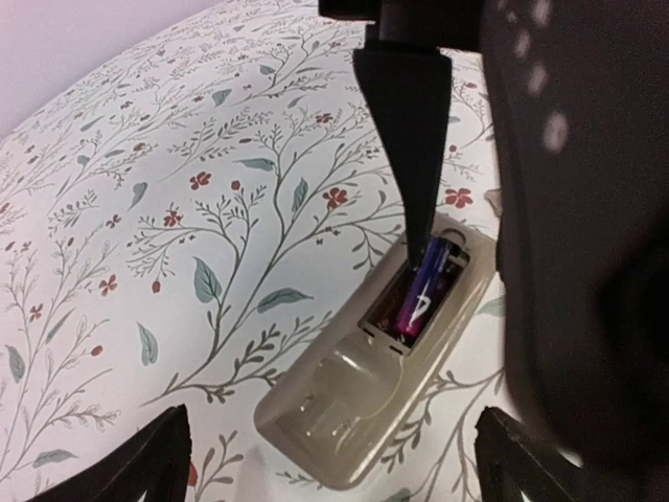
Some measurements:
Of the spot at column 231, row 180 and the spot at column 410, row 241, the shallower in depth is the spot at column 410, row 241.
Of the spot at column 436, row 250 and the spot at column 323, row 455, the shallower in depth is the spot at column 323, row 455.
Of the spot at column 54, row 60 and the spot at column 207, row 474, the shallower in depth is the spot at column 207, row 474.
The distance from the camera to the spot at column 74, row 194 is 24.0 centimeters.
